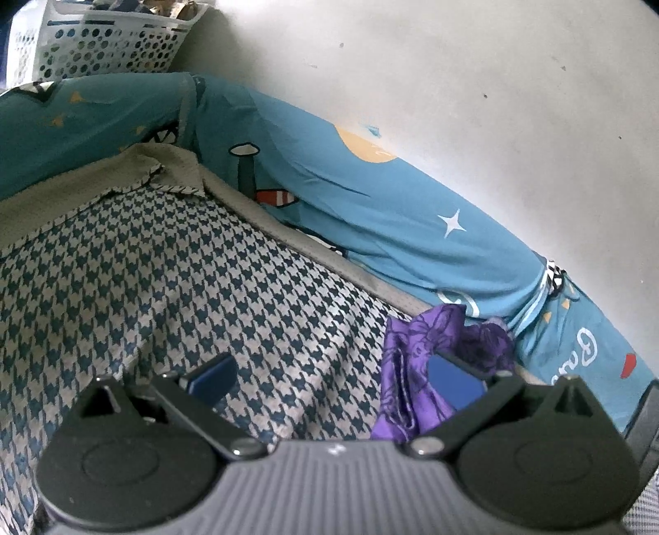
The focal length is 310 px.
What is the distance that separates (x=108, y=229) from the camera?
0.961ft

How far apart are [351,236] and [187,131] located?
1.141 ft

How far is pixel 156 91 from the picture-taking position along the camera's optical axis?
35.5 centimetres

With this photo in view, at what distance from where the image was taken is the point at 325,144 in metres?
0.444

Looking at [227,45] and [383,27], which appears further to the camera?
[227,45]

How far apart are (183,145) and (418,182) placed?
405mm

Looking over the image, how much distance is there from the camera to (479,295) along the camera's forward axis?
0.446 meters

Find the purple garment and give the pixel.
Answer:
(416, 350)

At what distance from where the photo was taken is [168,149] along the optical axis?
0.418 meters

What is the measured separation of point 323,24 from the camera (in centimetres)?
40.8

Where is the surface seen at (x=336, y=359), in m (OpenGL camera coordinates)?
(-0.001, -0.082, -0.324)

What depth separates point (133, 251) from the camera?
293 millimetres

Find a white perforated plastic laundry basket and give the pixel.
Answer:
(111,45)

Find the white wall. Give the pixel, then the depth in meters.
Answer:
(453,82), 0.403 meters

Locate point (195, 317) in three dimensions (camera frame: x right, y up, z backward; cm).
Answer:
(-14.3, -3.6, -28.8)

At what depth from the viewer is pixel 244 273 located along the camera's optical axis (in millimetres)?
361

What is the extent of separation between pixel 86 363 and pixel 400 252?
0.425 metres

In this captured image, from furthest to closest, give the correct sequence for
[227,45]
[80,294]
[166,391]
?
[227,45]
[80,294]
[166,391]

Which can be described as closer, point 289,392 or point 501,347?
point 289,392

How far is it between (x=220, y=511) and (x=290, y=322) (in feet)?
1.007
